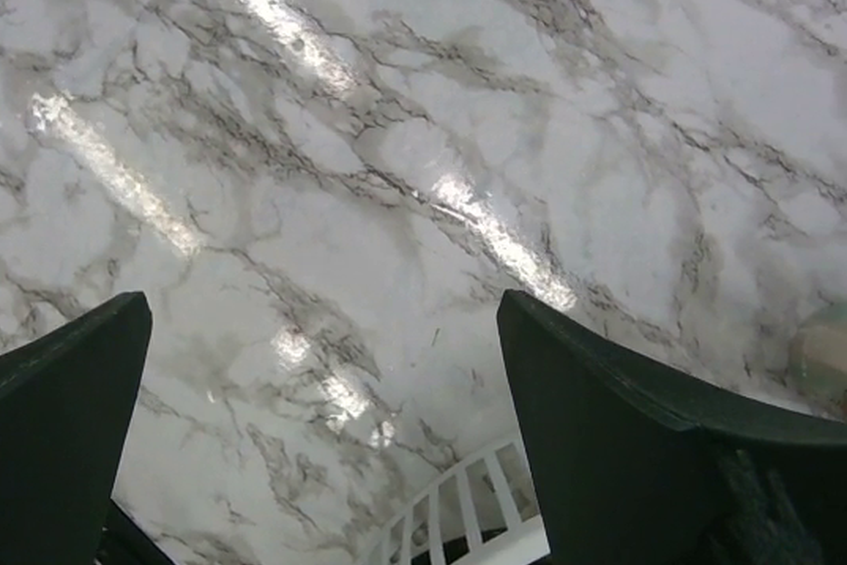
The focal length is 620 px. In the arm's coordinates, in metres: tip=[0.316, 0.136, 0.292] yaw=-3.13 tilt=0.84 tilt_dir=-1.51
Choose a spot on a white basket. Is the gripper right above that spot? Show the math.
White basket: at (485, 490)
Spot straight below the gripper: (362, 237)
Error right in the image ~ 0.076 m
Error up in the image ~ -0.156 m
Image right, in the arm's axes = (cos(yaw), sin(yaw)) = (cos(-3.13), sin(-3.13)) = (-1.000, -0.012)
Image up, in the arm's axes = (-sin(yaw), cos(yaw)) = (0.012, -1.000)
Move = error right * image right + error up * image up = 0.076 * (-1.000, -0.012) + (-0.156) * (0.012, -1.000) = (-0.078, 0.155) m
Target = tip + move = (0.316, 0.136) + (-0.078, 0.155) = (0.238, 0.291) m
Length of the move = sqrt((-0.078)**2 + 0.155**2) = 0.174 m
Lined up (within 0.02 m)? 0.174 >= 0.02, so no
